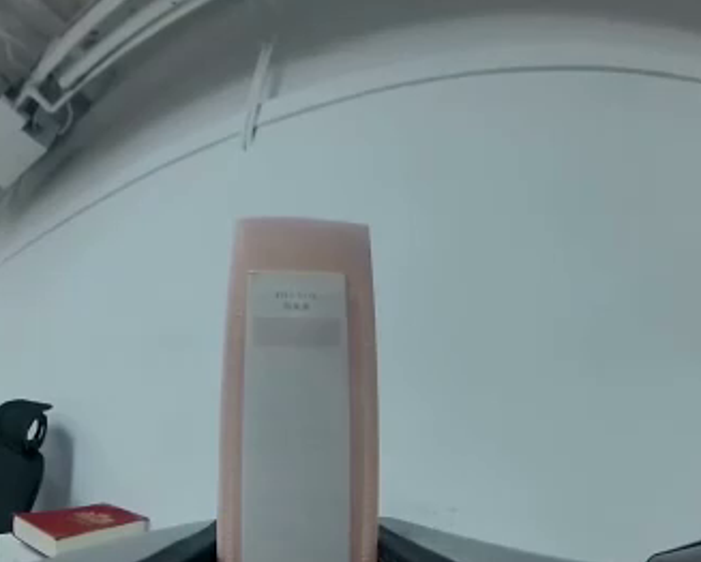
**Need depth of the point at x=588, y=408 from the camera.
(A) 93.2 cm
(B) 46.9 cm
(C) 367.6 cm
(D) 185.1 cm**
B

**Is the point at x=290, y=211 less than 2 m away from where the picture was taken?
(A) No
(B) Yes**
B

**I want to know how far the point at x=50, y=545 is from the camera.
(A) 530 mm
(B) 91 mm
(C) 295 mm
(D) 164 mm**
C

